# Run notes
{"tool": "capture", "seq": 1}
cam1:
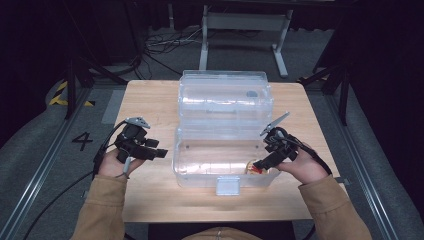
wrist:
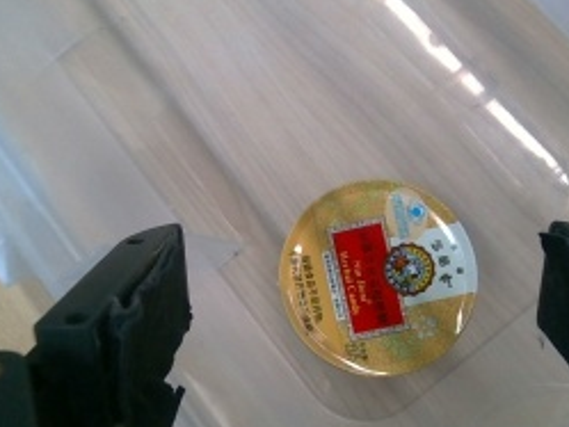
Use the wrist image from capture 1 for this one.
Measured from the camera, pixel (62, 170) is 22.7 cm away.
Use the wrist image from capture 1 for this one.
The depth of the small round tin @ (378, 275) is 17.2 cm.
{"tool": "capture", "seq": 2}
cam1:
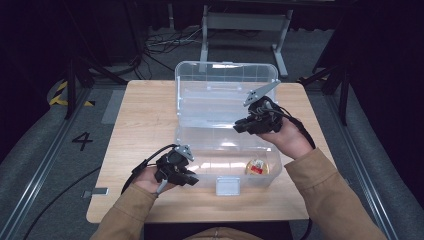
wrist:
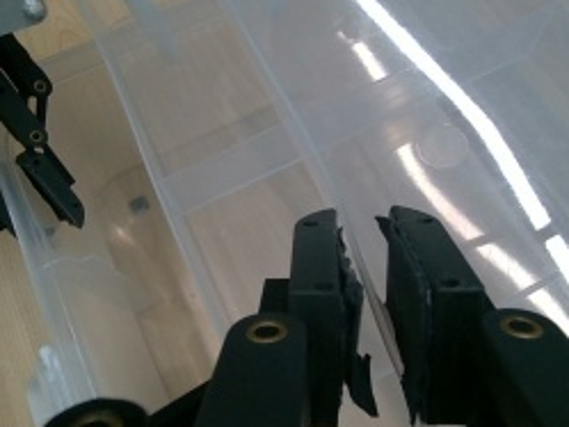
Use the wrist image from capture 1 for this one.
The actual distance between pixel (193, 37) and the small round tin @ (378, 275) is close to 13.3 cm.
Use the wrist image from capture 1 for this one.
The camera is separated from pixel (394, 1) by 20.8 cm.
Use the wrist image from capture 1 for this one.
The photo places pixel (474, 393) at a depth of 18.6 cm.
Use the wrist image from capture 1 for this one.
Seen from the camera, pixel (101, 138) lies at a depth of 22.5 cm.
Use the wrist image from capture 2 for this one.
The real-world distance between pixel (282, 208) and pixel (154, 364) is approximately 11.8 cm.
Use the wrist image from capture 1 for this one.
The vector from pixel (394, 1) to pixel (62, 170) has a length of 16.2 cm.
